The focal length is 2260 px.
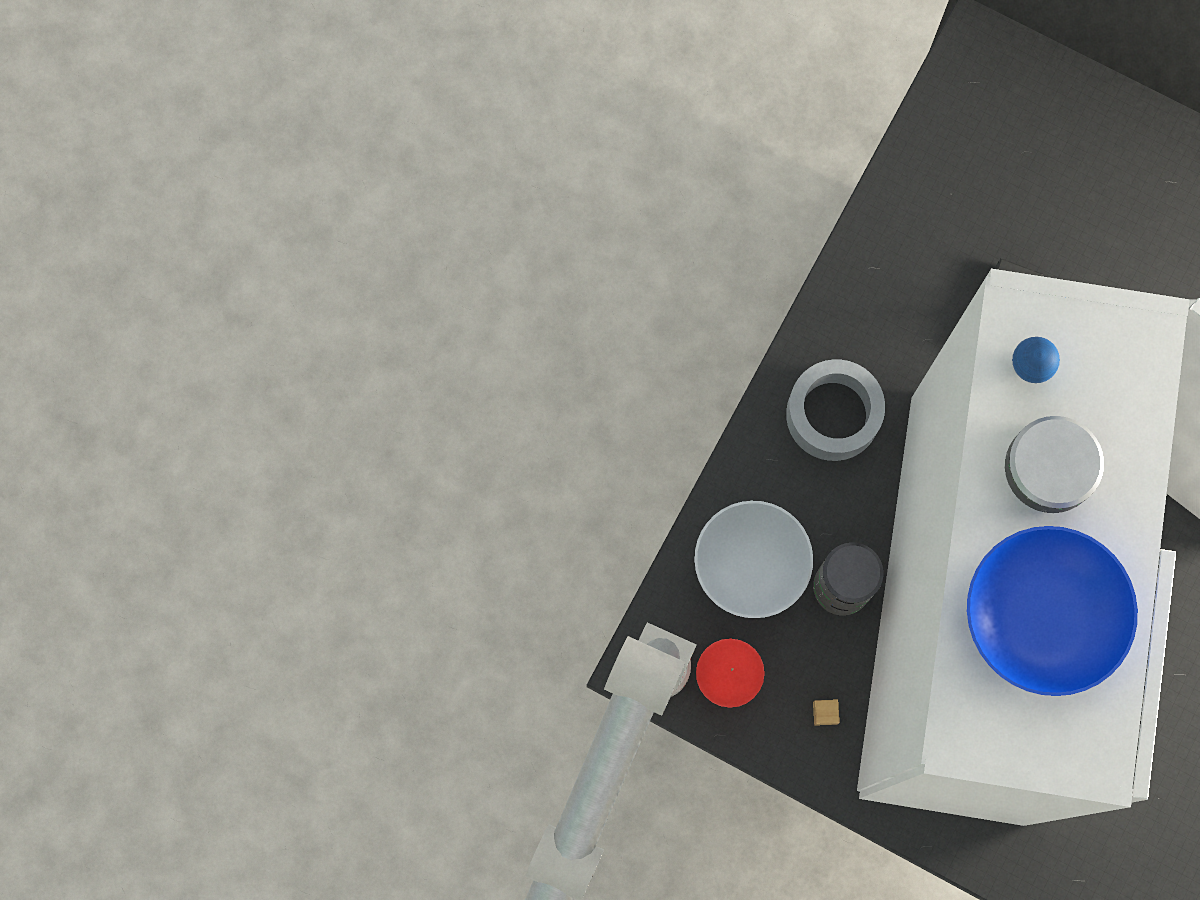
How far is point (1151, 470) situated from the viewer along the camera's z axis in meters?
2.068

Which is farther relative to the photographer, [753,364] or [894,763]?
[753,364]

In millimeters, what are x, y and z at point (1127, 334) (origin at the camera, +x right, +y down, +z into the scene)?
(489, -107, 2093)

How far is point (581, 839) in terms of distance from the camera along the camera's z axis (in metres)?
2.115

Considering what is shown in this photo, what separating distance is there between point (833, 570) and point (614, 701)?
45.9 centimetres

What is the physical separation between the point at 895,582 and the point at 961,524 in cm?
41.8

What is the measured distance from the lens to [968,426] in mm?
2076

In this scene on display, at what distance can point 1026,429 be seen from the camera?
204.1cm

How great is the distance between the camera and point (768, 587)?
2.566 meters

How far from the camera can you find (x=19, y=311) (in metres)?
3.540

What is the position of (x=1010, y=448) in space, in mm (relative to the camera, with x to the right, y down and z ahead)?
(372, -1, 2046)

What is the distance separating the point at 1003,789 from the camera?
6.719ft

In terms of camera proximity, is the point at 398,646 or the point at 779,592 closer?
the point at 779,592

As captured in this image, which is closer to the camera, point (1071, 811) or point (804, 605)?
point (1071, 811)

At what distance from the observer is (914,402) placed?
257.2cm

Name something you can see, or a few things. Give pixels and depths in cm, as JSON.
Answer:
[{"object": "cube", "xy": [826, 712], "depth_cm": 251.7}, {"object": "can", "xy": [1054, 464], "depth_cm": 203.4}]

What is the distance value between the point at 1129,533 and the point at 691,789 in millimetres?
1448

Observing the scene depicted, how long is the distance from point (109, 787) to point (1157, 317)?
6.277 ft
